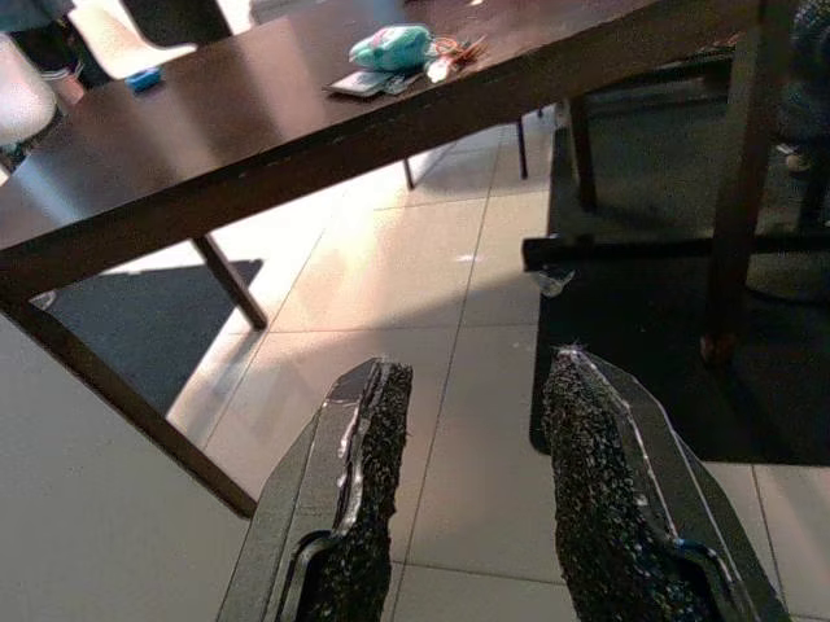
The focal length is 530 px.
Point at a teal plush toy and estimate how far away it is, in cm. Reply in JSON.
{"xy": [396, 48], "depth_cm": 54.5}
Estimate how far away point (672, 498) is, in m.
0.067
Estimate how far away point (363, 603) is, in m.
0.070
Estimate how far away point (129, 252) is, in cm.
57.0
